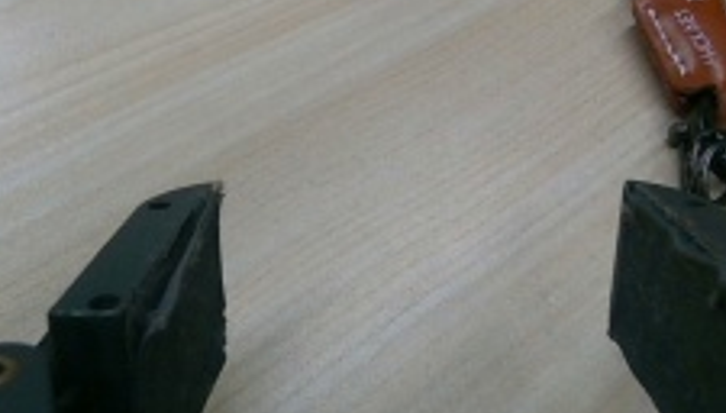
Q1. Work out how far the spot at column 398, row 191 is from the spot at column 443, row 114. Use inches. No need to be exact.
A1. It's about 1 in.

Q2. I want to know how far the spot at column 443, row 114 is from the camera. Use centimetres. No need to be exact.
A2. Close to 15 cm.

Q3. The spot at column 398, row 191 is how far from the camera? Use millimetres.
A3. Roughly 139 mm from the viewpoint.

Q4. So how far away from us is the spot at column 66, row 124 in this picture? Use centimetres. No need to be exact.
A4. 14 cm from the camera.

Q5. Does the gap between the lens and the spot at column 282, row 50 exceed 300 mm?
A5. No

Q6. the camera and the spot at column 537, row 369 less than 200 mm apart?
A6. Yes

